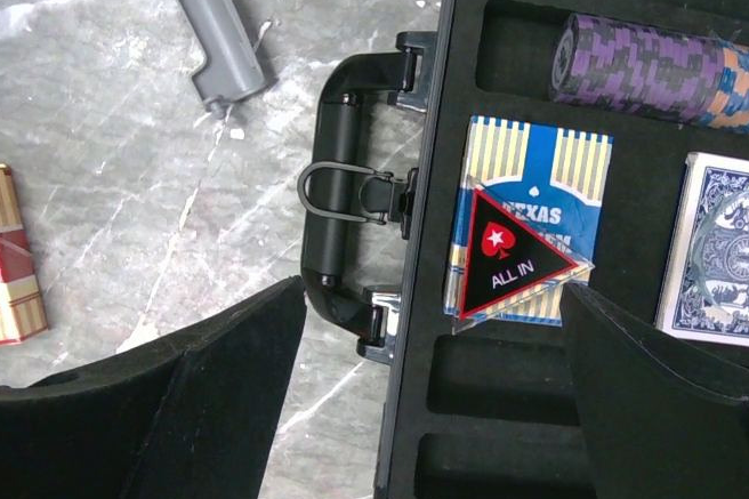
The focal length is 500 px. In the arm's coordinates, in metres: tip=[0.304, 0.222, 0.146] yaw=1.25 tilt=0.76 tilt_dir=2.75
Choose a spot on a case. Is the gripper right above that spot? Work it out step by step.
Case: at (482, 435)
Spot straight below the gripper: (427, 249)
Error right in the picture ≈ 0.026 m
Error up in the picture ≈ -0.095 m
Picture right, in the arm's axes = (cos(yaw), sin(yaw)) = (cos(1.25), sin(1.25)) = (0.315, 0.949)
Picture up, in the arm's axes = (-sin(yaw), cos(yaw)) = (-0.949, 0.315)
Move = error right · picture right + error up · picture up = 0.026 · (0.315, 0.949) + (-0.095) · (-0.949, 0.315) = (0.098, -0.005) m
Target = tip + move = (0.304, 0.222) + (0.098, -0.005) = (0.402, 0.217) m
Distance to move = √(0.098² + (-0.005)²) = 0.098 m
Lined up (within 0.02 m)? 0.098 ≥ 0.02, so no
